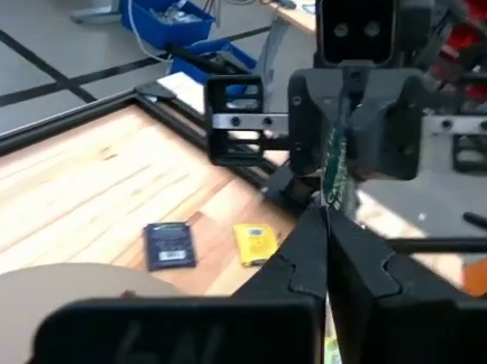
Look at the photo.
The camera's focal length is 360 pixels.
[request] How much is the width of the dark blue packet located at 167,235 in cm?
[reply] Around 6.3 centimetres
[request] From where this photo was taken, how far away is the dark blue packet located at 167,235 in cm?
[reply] Around 51.6 centimetres
